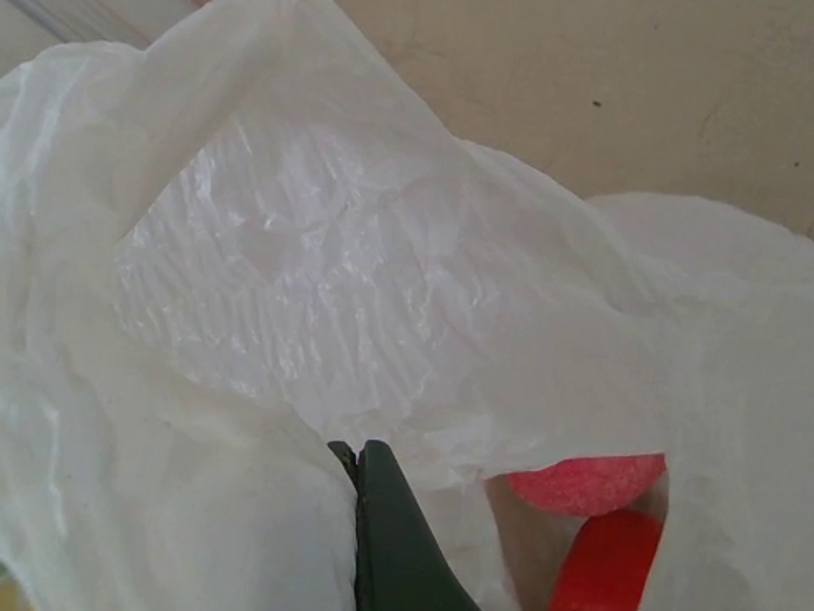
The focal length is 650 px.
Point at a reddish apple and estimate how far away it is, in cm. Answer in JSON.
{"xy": [603, 573], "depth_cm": 20.8}
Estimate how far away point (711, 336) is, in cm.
24.0
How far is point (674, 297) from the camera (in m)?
0.250
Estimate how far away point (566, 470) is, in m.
0.224
